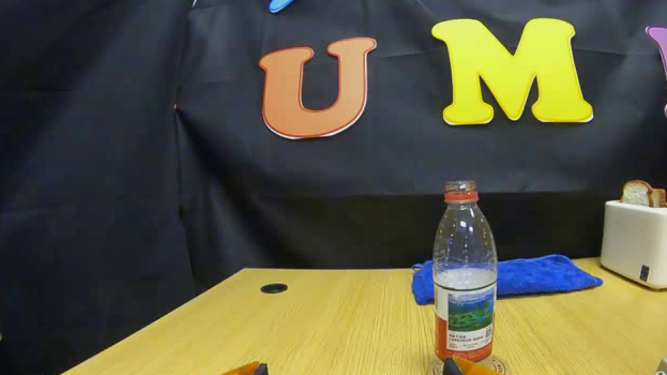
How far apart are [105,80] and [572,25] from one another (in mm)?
1110

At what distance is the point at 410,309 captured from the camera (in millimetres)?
467

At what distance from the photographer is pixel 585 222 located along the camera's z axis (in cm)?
57.6

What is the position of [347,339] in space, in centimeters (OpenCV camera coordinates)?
(1.5, 21.3, 38.7)

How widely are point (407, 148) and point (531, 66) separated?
351mm

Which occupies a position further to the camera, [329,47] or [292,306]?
[329,47]

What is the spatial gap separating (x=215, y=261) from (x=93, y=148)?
1.453ft

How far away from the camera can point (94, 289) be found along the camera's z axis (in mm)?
609

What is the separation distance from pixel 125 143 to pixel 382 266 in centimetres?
68.3

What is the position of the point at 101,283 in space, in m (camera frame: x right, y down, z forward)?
(-0.540, 0.225, 0.624)

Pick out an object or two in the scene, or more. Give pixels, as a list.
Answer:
- clear plastic water bottle [464,269]

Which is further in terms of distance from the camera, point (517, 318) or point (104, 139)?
point (104, 139)

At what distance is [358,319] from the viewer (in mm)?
444

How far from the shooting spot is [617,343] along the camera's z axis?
0.829ft

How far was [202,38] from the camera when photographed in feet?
2.723

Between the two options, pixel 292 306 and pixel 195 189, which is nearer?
pixel 292 306

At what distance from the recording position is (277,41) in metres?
0.788

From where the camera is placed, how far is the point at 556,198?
588 millimetres
